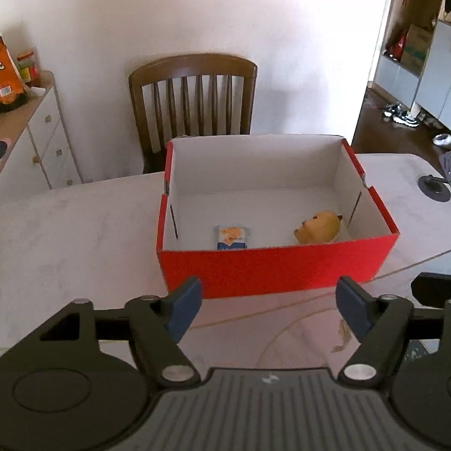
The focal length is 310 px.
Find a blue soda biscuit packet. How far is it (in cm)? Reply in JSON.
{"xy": [230, 237], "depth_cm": 43.6}
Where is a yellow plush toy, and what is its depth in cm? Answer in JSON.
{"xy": [319, 229], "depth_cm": 42.2}
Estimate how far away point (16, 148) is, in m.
0.56
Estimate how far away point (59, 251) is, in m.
0.40
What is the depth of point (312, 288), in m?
0.40
